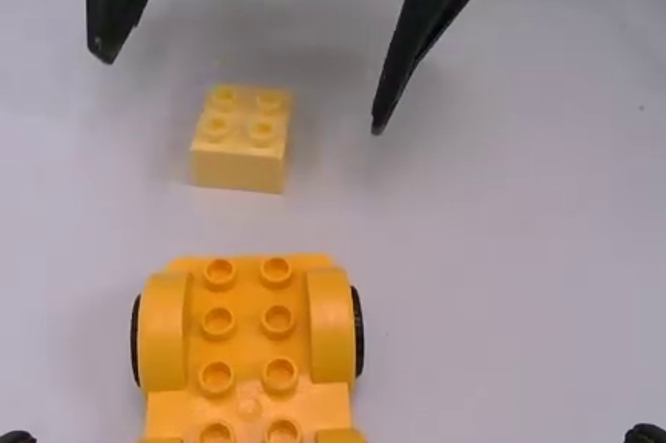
Question: In the real world, how wide is the pale yellow studded block at x=243, y=131? (Unit: cm) Number only.
Answer: 3.2

